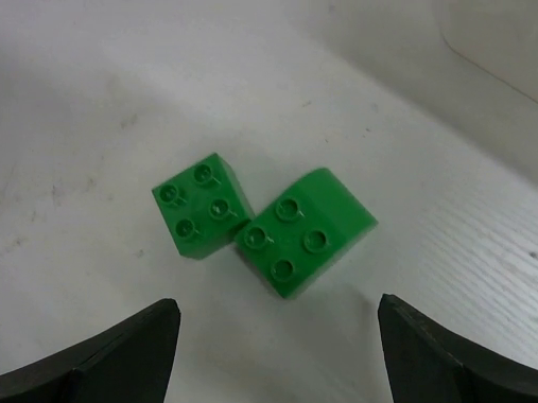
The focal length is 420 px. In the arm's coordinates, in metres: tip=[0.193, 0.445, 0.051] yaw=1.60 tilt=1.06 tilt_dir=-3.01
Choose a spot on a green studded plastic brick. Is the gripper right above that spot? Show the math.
Green studded plastic brick: pixel (315, 222)
Going straight down, the gripper lands at: (291, 309)
Error right in the image: about 0.013 m
Error up in the image: about 0.031 m
Image right, in the arm's axes = (cos(yaw), sin(yaw)) = (cos(1.60), sin(1.60)) = (-0.029, 1.000)
Image up, in the arm's axes = (-sin(yaw), cos(yaw)) = (-1.000, -0.029)
Move = error right * image right + error up * image up = 0.013 * (-0.029, 1.000) + 0.031 * (-1.000, -0.029) = (-0.031, 0.012) m
Goal = tip + move = (0.193, 0.445) + (-0.031, 0.012) = (0.162, 0.457) m
Distance to move = sqrt((-0.031)^2 + 0.012^2) = 0.033 m
Lined up (within 0.02 m)? 0.033 >= 0.02, so no
